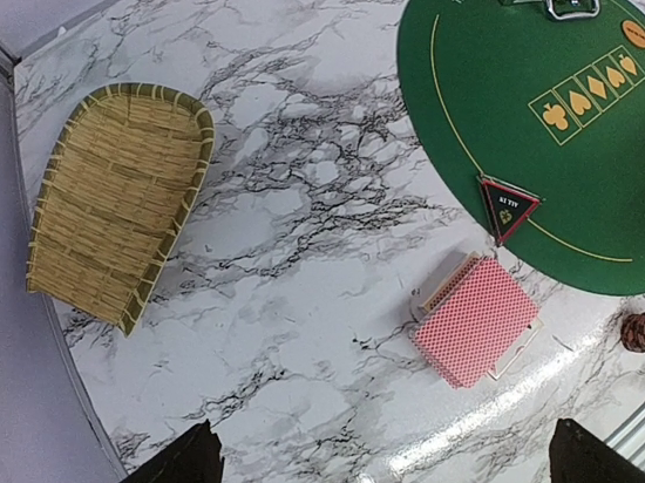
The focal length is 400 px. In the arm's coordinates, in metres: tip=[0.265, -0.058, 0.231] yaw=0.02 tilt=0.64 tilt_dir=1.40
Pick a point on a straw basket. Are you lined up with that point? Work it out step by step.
Straw basket: at (131, 154)
Where the gripper would land if lowered vertically: (345, 363)
Offset right in the picture ≈ -0.203 m
Offset up in the picture ≈ 0.181 m
Picture right, in the arm's axes = (cos(yaw), sin(yaw)) = (cos(0.02), sin(0.02)) = (1.000, 0.020)
Picture up, in the arm's axes = (-sin(yaw), cos(yaw)) = (-0.020, 1.000)
Move = offset right × picture right + offset up × picture up = -0.203 × (1.000, 0.020) + 0.181 × (-0.020, 1.000) = (-0.207, 0.177) m
New position = tip + move = (0.265, -0.058) + (-0.207, 0.177) = (0.058, 0.119) m
Length of the move = √((-0.207)² + 0.177²) = 0.272 m
Lined up (within 0.02 m)? 0.272 ≥ 0.02, so no
